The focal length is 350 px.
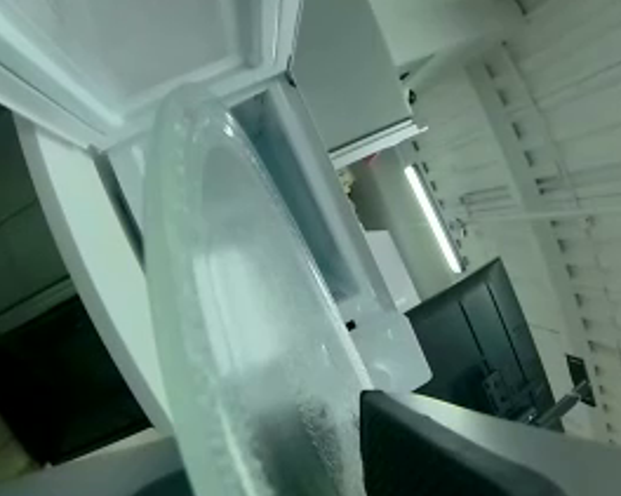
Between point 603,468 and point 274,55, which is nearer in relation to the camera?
point 603,468

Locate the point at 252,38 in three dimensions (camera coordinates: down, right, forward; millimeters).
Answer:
(-201, -58, 309)

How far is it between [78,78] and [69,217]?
0.387 feet

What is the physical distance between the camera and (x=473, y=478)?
0.060m

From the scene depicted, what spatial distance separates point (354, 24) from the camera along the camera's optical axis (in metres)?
0.937

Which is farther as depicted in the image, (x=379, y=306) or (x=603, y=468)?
(x=379, y=306)

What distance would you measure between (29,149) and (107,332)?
0.177m

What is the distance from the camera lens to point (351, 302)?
0.456 meters

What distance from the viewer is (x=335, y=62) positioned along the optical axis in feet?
3.112

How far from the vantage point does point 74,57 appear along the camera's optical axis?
219 millimetres

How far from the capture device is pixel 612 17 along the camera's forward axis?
48.73 inches

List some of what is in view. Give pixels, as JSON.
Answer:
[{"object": "glass", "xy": [264, 410]}]

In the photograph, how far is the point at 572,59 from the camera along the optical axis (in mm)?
1595

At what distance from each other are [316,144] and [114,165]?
24.7 centimetres

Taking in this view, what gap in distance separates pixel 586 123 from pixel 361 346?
2.231 m

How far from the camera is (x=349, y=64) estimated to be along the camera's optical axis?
0.959 meters

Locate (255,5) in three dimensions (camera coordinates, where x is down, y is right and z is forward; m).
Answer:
(-0.199, -0.048, 0.256)

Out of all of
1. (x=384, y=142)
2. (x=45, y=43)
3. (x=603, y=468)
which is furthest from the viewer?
(x=384, y=142)
